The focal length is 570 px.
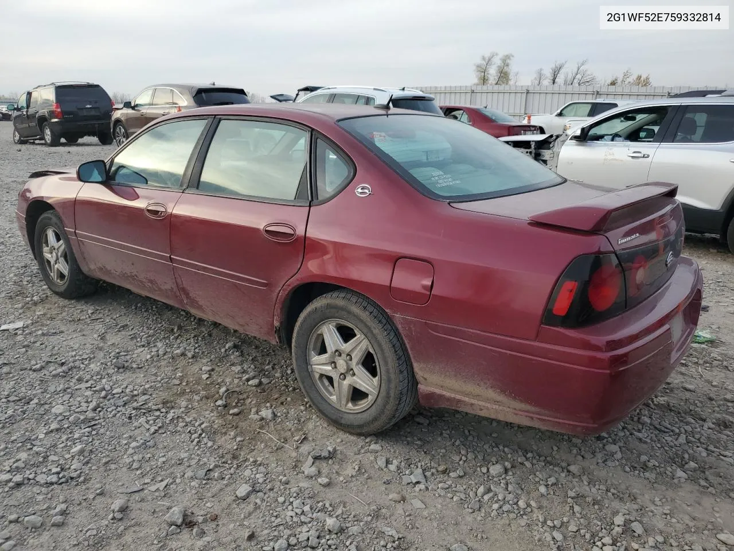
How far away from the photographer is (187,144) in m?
3.53

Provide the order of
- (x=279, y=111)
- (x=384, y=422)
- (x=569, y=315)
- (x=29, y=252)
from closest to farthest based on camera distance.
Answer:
(x=569, y=315) < (x=384, y=422) < (x=279, y=111) < (x=29, y=252)

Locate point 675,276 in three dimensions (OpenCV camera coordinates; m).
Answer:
(1.47, 0.01, 2.73)

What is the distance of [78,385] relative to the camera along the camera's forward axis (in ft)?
10.8

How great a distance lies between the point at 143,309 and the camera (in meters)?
4.45

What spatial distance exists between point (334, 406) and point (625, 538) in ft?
4.50

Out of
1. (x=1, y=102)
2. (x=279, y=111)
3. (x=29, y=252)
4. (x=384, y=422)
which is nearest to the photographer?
(x=384, y=422)

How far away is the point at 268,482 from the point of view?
8.19 feet

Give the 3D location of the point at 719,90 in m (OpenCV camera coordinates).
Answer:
(4.91, -2.57, 8.00)

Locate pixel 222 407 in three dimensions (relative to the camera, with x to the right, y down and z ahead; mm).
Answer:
(-779, 711, 3092)

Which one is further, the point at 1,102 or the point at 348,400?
the point at 1,102

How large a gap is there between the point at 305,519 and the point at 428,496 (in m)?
0.53

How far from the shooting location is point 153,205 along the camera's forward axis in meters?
3.51

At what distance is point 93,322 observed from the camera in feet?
13.7

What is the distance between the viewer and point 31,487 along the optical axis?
246 cm

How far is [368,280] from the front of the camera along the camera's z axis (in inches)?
98.6

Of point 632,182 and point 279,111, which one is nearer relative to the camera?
point 279,111

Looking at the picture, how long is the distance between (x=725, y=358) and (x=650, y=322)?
5.95 feet

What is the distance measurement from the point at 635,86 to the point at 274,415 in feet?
81.6

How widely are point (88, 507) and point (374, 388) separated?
129 centimetres

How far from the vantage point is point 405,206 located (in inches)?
97.5

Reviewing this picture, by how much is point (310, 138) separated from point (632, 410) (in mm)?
1933

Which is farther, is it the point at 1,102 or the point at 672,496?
the point at 1,102
